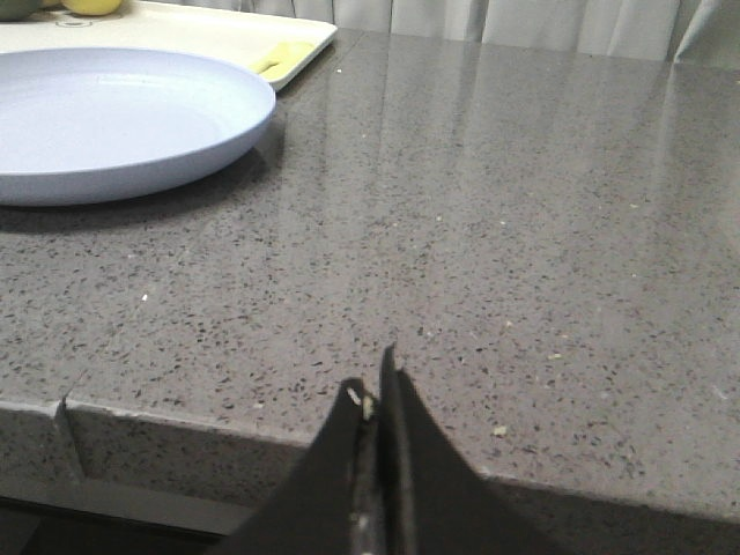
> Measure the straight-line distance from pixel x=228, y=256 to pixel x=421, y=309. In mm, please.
92 millimeters.
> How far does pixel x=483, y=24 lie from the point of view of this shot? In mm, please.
691 millimeters.
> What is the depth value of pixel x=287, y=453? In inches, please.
7 inches.
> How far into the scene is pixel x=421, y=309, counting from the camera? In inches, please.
9 inches.
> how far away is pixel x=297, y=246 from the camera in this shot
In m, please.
0.27 meters.
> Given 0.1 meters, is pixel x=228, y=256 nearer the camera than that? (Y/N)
N.
